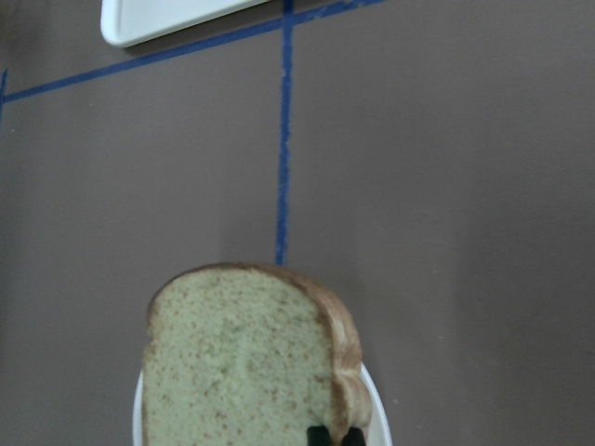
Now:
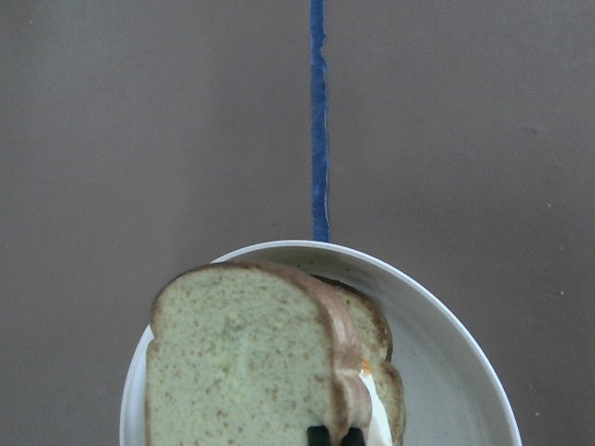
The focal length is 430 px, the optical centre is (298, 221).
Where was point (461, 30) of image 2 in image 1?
[382, 136]
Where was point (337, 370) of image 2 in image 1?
moved
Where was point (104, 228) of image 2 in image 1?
[133, 264]
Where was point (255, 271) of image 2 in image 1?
moved
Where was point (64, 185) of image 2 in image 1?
[108, 229]
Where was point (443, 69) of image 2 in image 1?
[368, 164]
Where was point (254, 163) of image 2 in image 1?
[237, 223]
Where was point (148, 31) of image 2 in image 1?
[171, 119]
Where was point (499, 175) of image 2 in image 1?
[401, 246]
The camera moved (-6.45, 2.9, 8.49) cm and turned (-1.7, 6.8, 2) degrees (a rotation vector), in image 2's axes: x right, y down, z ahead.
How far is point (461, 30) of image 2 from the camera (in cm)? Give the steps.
Same point in image 1: (382, 136)
Lens distortion: small
Corrected for the turn = (382, 136) rotated by (1.7, -6.8, -2) degrees = (327, 122)
Disparity in x = 327 - 461 = -134 px
Pixels from centre = 327 - 298 = 29 px
Depth = (focal length * move right - pixels from centre * move ahead) / disparity = (430 * (-6.45) - 29 * 8.49) / (-134) = (-2773.5 - 246.21) / (-134) = -3019.71 / (-134) = 22.5 cm
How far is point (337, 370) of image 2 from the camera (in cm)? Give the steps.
Same point in image 1: it moved, so can't triangulate
Depth by eye ~ 14.5 cm
